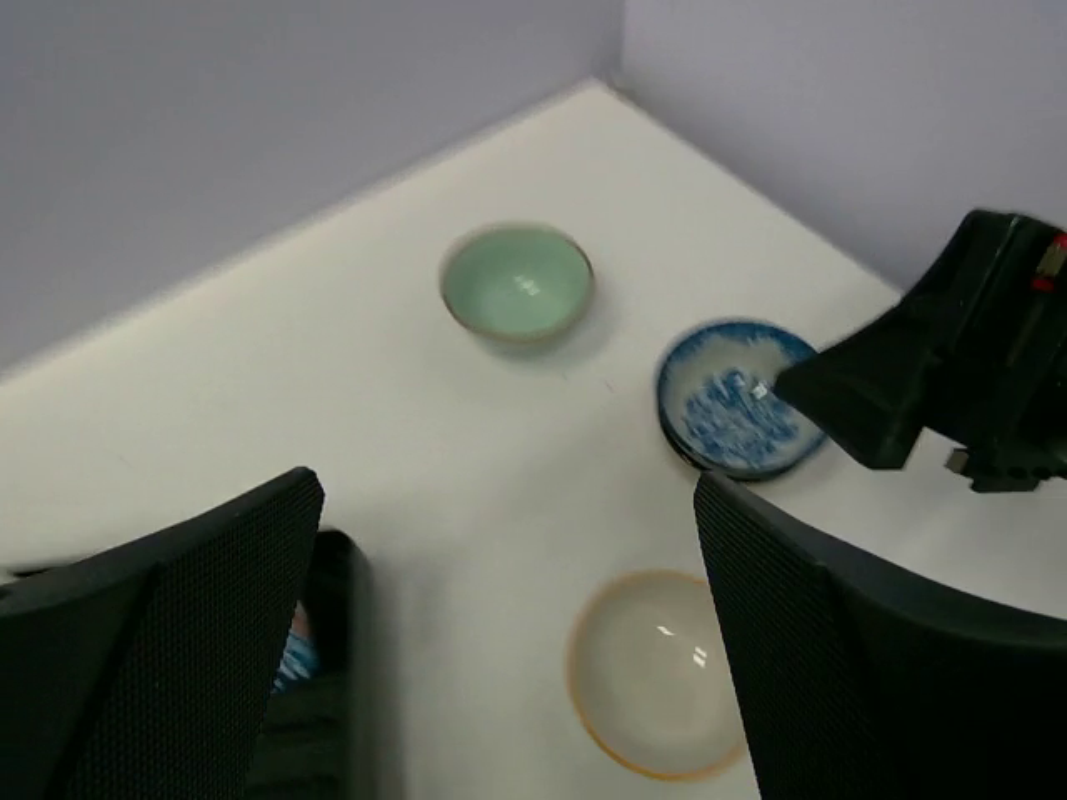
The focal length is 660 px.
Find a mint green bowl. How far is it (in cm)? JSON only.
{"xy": [517, 282], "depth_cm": 55.3}
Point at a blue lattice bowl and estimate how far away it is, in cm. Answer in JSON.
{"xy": [724, 420], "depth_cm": 47.4}
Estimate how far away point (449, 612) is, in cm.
44.1
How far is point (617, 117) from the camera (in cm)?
71.3
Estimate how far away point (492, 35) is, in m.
0.624
